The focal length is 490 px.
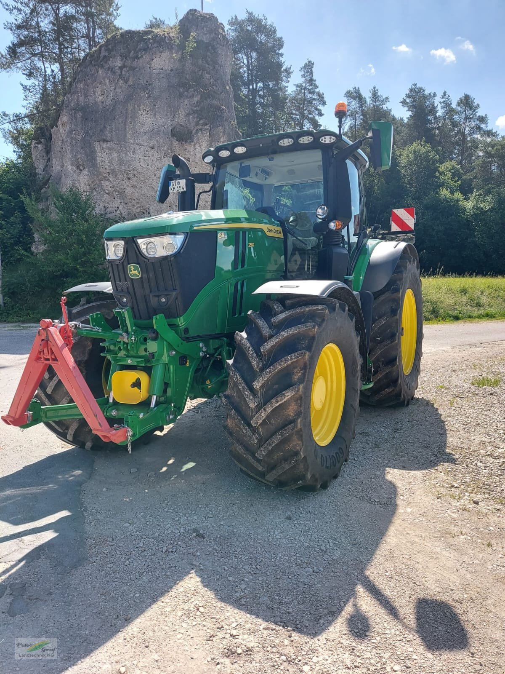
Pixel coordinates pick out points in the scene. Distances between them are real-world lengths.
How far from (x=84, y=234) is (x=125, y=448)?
12.0m

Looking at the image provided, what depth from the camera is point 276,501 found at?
3.30 meters

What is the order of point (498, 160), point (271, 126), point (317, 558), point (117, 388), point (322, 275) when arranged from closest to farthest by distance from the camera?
point (317, 558) → point (117, 388) → point (322, 275) → point (271, 126) → point (498, 160)

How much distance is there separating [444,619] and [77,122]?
69.7 ft

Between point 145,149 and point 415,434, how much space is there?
17.5 meters

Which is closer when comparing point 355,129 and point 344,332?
point 344,332

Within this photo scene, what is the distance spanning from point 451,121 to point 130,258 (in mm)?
53603

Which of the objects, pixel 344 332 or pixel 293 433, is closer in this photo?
pixel 293 433

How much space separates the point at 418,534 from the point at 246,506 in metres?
1.07

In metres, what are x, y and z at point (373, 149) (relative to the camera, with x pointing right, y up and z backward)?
(1.06, 1.63, -4.28)

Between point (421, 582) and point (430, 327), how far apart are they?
1029 cm

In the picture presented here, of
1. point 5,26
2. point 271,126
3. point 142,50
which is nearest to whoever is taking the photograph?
point 142,50

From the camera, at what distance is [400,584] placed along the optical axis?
245 centimetres

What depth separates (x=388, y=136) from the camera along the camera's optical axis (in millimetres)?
4250

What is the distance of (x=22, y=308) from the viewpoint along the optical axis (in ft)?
53.0

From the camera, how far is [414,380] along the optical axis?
5.67 metres

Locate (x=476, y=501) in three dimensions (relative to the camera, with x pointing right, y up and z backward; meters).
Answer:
(1.52, -1.11, -3.33)

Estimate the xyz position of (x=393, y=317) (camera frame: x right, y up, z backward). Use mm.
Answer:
(1433, 199, -4984)

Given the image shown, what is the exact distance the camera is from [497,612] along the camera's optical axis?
7.44 feet

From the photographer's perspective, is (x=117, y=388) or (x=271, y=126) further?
(x=271, y=126)

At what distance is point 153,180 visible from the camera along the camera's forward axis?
19.1 meters

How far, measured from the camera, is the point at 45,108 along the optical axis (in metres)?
22.7

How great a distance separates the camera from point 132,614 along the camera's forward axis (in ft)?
7.38
